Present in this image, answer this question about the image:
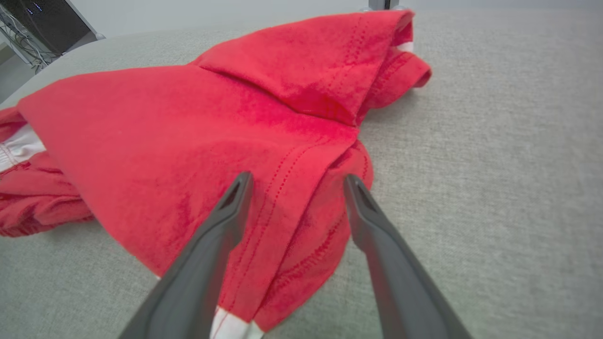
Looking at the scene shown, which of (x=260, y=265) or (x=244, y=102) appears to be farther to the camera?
(x=244, y=102)

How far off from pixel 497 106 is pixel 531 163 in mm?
46

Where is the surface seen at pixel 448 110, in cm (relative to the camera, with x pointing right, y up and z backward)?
(10.0, 3.7, -15.2)

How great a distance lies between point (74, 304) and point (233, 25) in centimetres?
34.6

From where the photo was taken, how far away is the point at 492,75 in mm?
165

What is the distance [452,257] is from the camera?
4.16 inches

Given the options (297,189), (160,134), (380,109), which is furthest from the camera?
(380,109)

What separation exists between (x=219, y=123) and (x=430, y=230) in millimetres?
126

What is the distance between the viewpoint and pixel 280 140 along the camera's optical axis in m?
0.12

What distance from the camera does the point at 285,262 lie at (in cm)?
10.8

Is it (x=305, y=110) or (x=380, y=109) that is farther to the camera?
(x=380, y=109)

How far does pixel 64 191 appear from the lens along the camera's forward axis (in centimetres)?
13.1

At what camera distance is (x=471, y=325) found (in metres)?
0.09

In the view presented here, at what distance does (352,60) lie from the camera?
0.11 metres

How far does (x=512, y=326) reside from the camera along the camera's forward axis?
89mm

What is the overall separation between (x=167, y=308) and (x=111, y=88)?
160mm

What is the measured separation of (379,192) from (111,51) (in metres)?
0.46

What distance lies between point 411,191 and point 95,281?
0.20m

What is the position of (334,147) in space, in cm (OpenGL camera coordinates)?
(1.7, 0.9, -11.6)

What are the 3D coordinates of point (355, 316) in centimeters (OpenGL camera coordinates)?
(2.5, -6.7, -10.1)

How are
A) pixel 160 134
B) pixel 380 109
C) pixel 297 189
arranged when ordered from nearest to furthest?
pixel 297 189
pixel 160 134
pixel 380 109

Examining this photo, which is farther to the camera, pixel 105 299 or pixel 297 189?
pixel 105 299

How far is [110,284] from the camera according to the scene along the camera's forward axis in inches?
5.21
